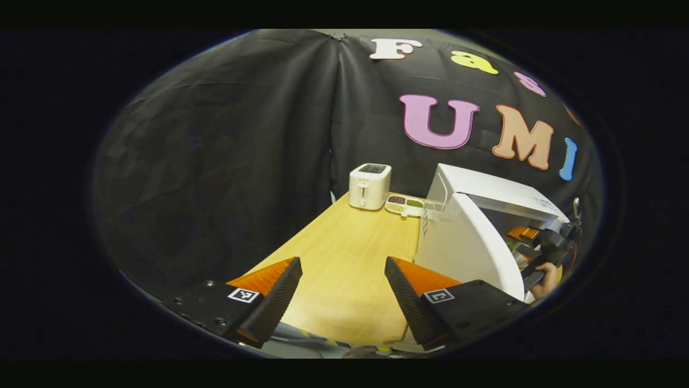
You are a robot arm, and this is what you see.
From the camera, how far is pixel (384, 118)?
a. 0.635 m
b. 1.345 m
a
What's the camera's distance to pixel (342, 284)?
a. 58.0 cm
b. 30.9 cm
b
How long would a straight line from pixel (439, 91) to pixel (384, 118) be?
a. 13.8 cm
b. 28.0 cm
b
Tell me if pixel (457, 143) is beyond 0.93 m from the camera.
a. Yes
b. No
b
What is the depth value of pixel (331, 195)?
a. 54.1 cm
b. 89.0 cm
b
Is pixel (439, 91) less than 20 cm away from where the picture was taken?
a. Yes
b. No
b
